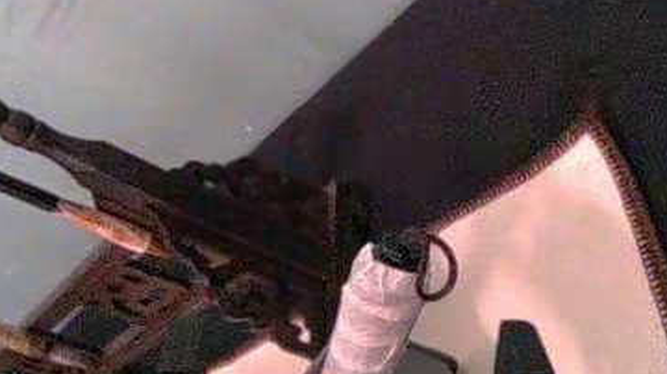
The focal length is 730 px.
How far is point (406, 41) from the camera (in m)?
0.397
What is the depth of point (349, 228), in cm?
33.6
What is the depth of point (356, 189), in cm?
35.8
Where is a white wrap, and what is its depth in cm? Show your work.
Pixel: (382, 304)
Opposite edges: (337, 312), (406, 339)
Apparent span = sqrt((406 - 337)^2 + (339 - 312)^2) = 74 px
Real span ≈ 1.4 cm
Distance = focal length * real span / apparent span = 730 * 1.4 / 74 = 13.8 cm
